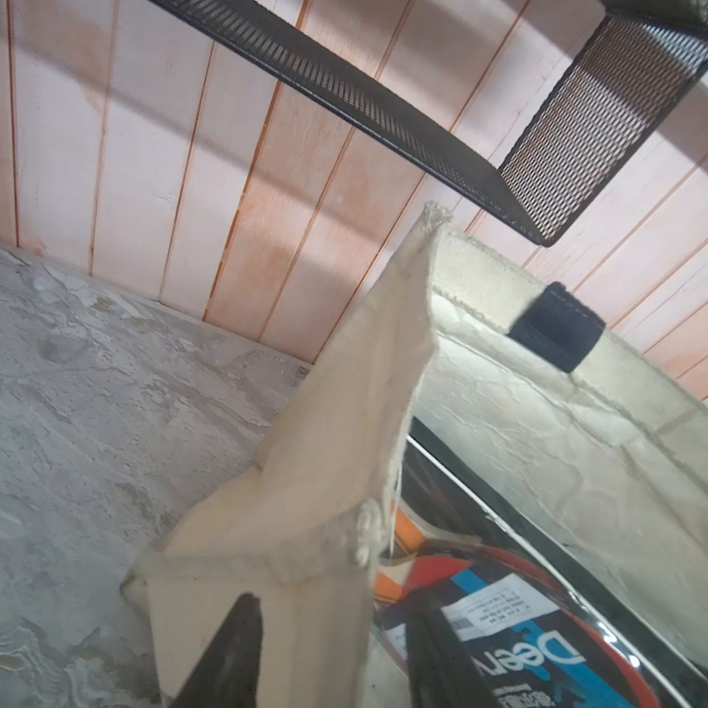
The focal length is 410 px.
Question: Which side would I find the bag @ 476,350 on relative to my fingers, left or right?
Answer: right

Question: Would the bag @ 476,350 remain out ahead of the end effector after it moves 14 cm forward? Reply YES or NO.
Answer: NO

